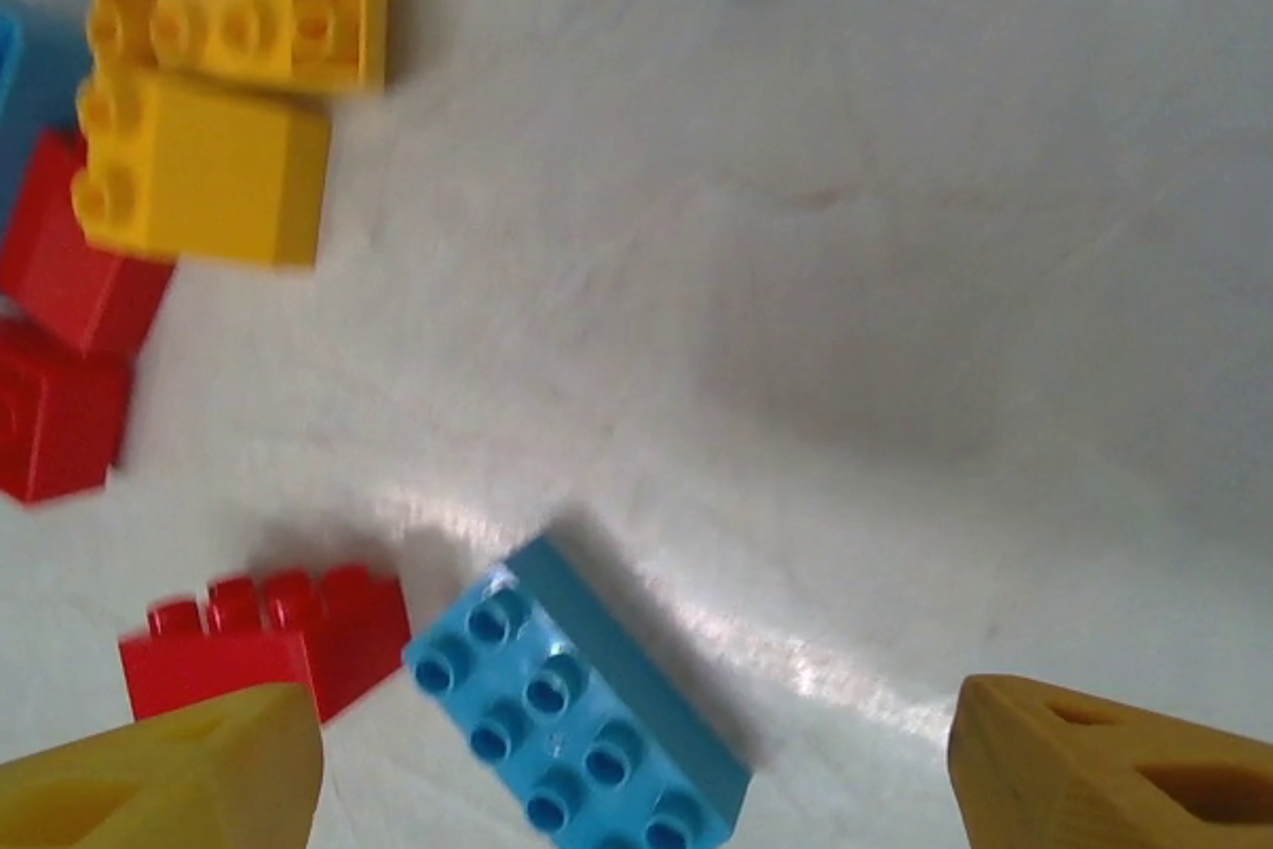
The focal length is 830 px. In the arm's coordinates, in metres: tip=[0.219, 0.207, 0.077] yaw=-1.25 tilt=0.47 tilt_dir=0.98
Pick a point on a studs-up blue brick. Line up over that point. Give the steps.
Studs-up blue brick: at (577, 752)
Going straight down, the gripper lands at: (735, 569)
Gap right in the picture: about -0.026 m
Gap up in the picture: about -0.031 m
Picture right, in the arm's axes = (cos(yaw), sin(yaw)) = (cos(-1.25), sin(-1.25)) = (0.315, -0.949)
Picture up, in the arm's axes = (-sin(yaw), cos(yaw)) = (0.949, 0.315)
Move = gap right * picture right + gap up * picture up = -0.026 * (0.315, -0.949) + (-0.031) * (0.949, 0.315) = (-0.038, 0.015) m
Goal = tip + move = (0.219, 0.207) + (-0.038, 0.015) = (0.181, 0.222) m
Distance to move = sqrt((-0.038)^2 + 0.015^2) = 0.041 m
Already lined up (within 0.02 m)? 0.041 >= 0.02, so no
